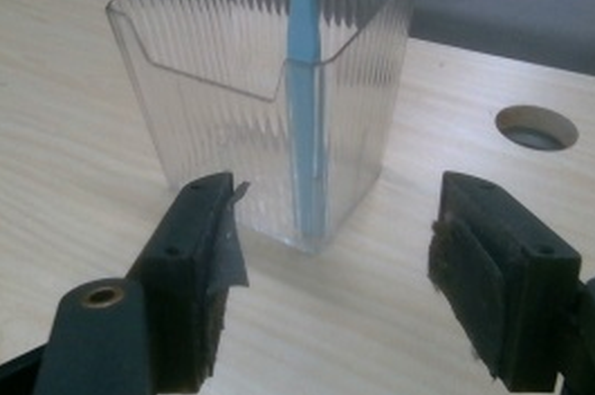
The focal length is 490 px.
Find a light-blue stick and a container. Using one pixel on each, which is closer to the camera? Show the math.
Light-blue stick: pixel (306, 88), depth ≈ 16.7 cm
Container: pixel (200, 16), depth ≈ 25.1 cm
Depths: 16.7 < 25.1
Answer: light-blue stick
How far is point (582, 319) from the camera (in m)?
0.07
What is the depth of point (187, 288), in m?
0.07
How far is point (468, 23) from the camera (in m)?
1.74
